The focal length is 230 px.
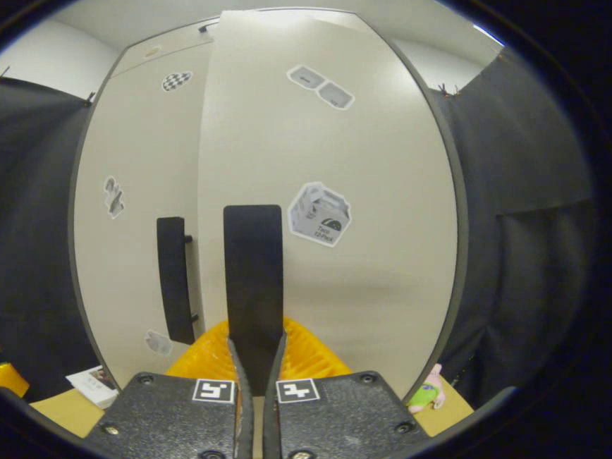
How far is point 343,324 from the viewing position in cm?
15.3

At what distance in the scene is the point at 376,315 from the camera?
6.13 inches

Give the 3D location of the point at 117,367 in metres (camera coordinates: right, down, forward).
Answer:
(-0.293, 0.272, 0.206)

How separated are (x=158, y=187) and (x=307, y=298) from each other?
7.99 inches

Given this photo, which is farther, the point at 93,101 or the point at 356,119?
the point at 93,101

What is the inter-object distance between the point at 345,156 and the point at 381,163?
0.095ft

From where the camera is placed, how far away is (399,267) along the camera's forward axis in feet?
0.519

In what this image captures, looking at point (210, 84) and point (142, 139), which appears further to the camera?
point (142, 139)

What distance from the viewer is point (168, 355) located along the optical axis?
21.0cm

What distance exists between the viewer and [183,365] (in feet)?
0.230

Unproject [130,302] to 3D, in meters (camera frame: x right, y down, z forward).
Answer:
(-0.214, 0.108, 0.205)

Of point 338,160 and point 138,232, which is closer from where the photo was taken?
point 338,160

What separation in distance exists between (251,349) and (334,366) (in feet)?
0.177

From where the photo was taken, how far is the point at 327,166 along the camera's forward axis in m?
0.153

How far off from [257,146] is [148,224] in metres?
0.164

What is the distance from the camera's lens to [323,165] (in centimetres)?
15.3

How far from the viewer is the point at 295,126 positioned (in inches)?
5.95

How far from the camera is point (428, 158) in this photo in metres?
0.164

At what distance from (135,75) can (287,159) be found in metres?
0.351

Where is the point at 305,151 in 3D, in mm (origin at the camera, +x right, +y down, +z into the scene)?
(2, -62, 152)

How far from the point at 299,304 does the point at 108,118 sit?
1.259 feet
